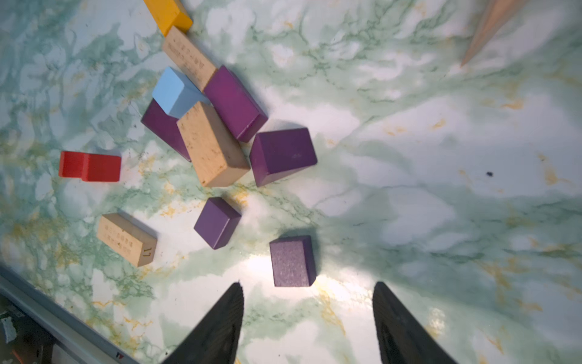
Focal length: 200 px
(1) Tell me which of the red block near (x=90, y=166) and the lone purple cube near (x=291, y=261) sits nearer to the lens.
Solution: The lone purple cube.
(2) Would the lone purple cube near (x=291, y=261) go between two walls 2.3 inches apart? Answer yes or no.
Solution: Yes.
(3) Measure how far the red block near (x=90, y=166) and the lone purple cube near (x=291, y=261) are from each other.
Solution: 9 inches.
